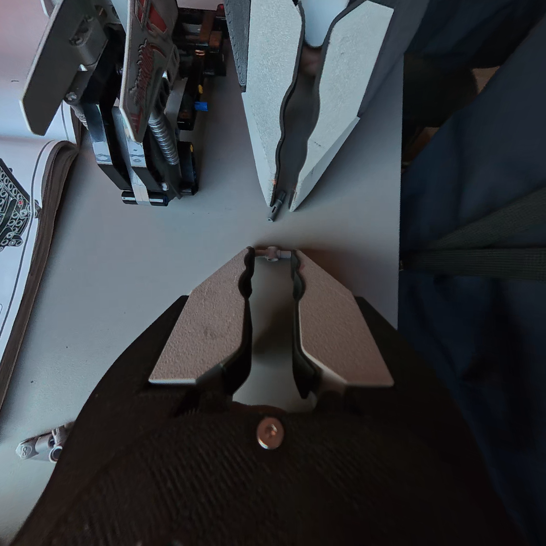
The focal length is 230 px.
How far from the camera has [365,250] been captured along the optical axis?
158 millimetres

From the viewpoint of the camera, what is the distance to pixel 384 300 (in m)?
0.151

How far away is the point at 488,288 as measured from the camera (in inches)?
5.69

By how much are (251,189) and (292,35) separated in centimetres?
8.2

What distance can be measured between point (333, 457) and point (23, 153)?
23.2cm

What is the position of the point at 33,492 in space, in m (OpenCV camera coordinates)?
(-0.126, 0.116, 0.120)

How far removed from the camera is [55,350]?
137 millimetres

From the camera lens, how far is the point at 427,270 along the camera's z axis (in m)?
0.168

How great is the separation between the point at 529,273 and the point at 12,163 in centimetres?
31.2

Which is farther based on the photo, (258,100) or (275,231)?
(275,231)

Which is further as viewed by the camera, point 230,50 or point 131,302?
point 230,50

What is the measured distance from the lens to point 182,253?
6.06 inches

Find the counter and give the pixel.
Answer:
(124, 265)

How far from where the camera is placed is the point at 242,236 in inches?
6.22

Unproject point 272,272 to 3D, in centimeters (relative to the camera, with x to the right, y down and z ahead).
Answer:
(0.0, -0.1, 15.3)

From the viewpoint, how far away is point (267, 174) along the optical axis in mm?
142

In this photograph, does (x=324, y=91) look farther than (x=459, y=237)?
No

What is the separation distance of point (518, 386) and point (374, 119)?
7.97 inches
